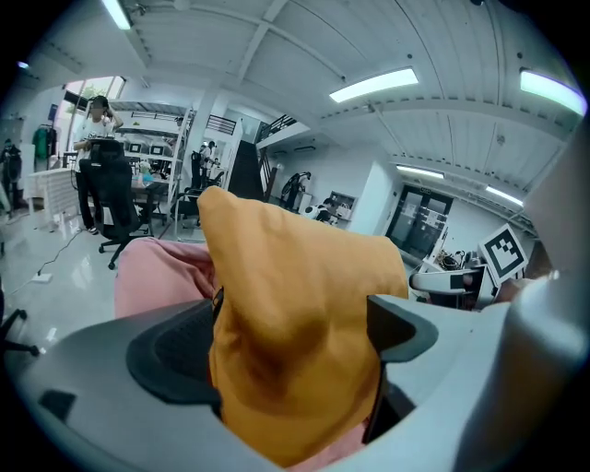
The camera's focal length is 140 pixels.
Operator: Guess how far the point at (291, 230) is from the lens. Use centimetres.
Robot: The camera is 14.0 cm from the point at (291, 230).
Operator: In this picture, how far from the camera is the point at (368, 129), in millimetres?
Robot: Somewhere near 2421 mm.
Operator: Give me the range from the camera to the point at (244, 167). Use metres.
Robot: Roughly 5.237 m from the viewpoint.
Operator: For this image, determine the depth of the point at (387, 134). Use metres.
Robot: I'd say 2.269 m.
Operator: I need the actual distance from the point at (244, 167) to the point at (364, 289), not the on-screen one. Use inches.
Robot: About 243.1 in.
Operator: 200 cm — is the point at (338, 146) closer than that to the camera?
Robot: No
